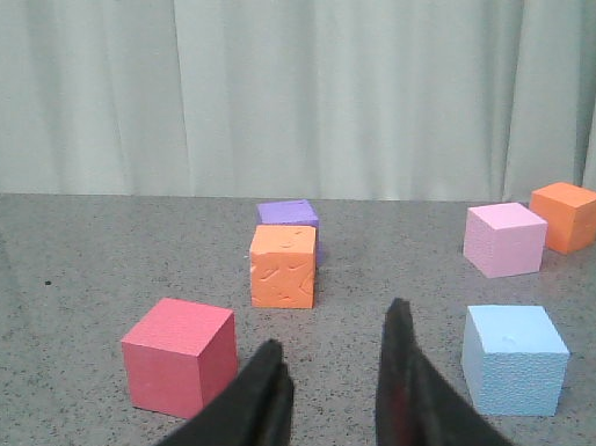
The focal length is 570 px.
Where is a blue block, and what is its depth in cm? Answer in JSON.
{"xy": [515, 353], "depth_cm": 40.4}
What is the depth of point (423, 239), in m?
0.704
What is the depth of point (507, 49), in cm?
74.0
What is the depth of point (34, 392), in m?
0.445
